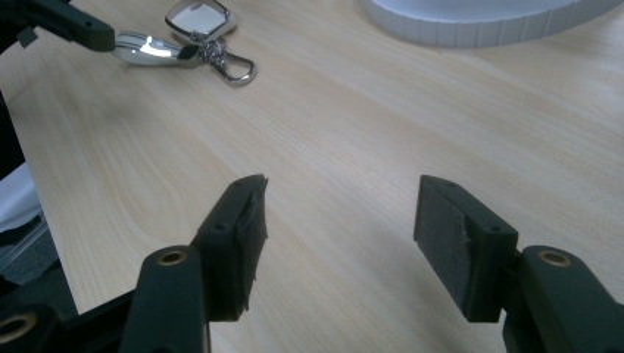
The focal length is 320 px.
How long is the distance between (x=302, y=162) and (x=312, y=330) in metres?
0.082

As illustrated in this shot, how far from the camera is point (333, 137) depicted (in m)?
0.174

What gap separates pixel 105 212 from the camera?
0.198 metres

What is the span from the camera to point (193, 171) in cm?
19.2

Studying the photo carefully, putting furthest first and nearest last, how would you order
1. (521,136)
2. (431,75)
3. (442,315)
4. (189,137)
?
(189,137)
(431,75)
(521,136)
(442,315)

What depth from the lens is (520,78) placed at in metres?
0.157

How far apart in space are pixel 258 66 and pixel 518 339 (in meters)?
0.206

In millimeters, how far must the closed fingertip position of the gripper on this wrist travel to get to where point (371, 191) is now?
45

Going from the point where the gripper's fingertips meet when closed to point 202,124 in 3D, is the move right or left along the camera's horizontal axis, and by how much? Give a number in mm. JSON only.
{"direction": "left", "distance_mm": 80}

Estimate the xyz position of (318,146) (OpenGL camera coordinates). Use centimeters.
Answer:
(0.4, 1.6, -17.4)

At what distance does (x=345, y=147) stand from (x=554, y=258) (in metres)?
0.113

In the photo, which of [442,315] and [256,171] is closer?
[442,315]

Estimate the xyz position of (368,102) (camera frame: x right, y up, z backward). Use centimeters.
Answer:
(3.2, 4.1, -17.8)

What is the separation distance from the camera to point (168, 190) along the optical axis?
0.191 meters

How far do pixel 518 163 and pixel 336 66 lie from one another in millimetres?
115

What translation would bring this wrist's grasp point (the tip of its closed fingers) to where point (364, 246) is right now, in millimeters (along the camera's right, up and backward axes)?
(14, -24, -29)

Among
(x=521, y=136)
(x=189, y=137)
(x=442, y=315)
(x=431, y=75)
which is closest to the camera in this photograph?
(x=442, y=315)

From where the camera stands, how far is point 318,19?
22.6 centimetres

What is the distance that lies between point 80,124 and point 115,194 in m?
0.094

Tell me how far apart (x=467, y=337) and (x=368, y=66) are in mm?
147

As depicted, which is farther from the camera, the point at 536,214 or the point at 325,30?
the point at 325,30

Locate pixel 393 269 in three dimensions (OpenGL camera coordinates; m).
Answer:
(0.034, -0.039, -0.133)

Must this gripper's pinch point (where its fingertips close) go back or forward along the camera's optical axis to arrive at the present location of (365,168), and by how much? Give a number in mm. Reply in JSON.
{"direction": "forward", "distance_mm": 47}

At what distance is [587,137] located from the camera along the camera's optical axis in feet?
0.442

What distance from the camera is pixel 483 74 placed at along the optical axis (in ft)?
0.541

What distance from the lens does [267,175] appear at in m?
0.175

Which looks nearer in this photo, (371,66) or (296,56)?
(371,66)
